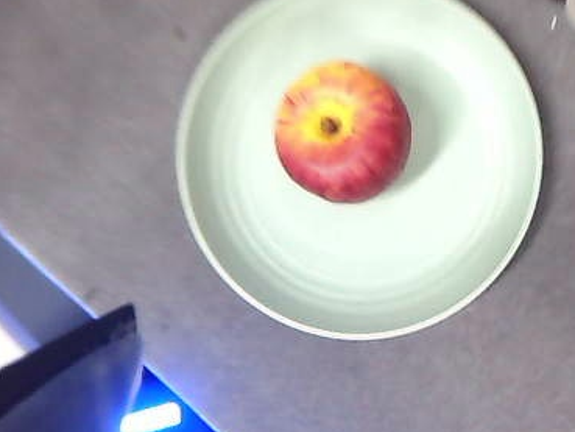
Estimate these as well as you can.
Along where the gripper points, the separation between its tips and the pale green plate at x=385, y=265 is 24.0 cm.
With respect to the gripper tips, the lateral displacement of the apple is 1.8 cm to the left.
Ignoring sideways offset, the apple is ahead of the fingertips along the approach axis by 21.5 cm.
Compared with the fingertips, the pale green plate sits off to the side by 0.3 cm to the right.
